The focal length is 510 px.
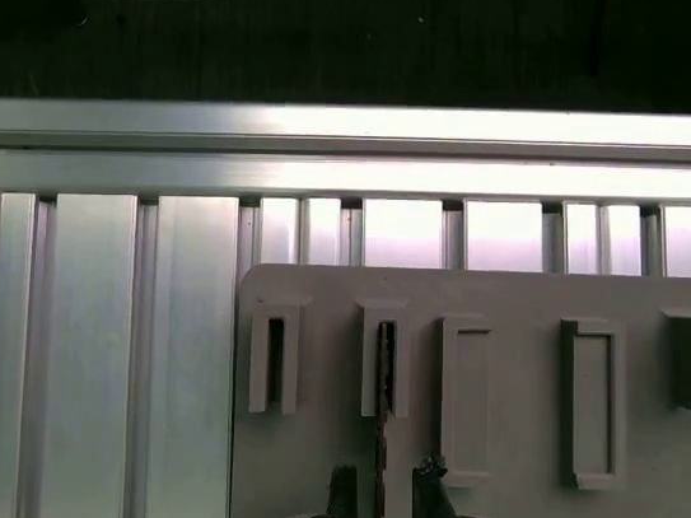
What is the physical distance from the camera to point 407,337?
6.48 inches

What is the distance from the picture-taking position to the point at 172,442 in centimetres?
18.6

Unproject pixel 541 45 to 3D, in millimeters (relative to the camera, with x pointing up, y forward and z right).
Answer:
(437, 1029, 400)

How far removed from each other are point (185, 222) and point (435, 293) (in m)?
0.099

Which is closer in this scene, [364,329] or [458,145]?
[364,329]

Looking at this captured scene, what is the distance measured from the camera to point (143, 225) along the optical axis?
0.640ft

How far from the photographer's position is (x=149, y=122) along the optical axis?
0.194 meters

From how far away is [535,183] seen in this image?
0.652 ft

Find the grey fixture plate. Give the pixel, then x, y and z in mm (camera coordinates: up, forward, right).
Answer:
(512, 462), at (-75, 184, 61)

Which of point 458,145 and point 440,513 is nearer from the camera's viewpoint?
point 440,513

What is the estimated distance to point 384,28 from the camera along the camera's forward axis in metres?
1.026

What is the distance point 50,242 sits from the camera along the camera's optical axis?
0.193 meters

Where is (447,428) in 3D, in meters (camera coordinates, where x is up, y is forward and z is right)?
(-0.059, 0.174, 0.035)

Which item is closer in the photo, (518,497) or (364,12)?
(518,497)

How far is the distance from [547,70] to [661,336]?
0.974m

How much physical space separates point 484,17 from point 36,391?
1084mm

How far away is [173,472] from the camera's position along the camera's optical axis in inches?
7.31
